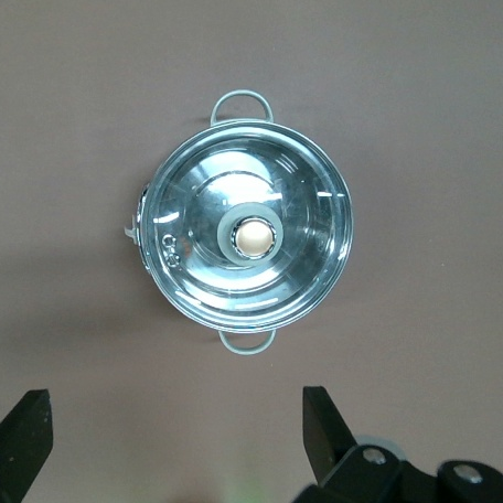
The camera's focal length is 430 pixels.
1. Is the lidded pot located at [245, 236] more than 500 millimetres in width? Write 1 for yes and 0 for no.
0
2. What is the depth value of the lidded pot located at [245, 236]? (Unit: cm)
I'd say 43 centimetres.
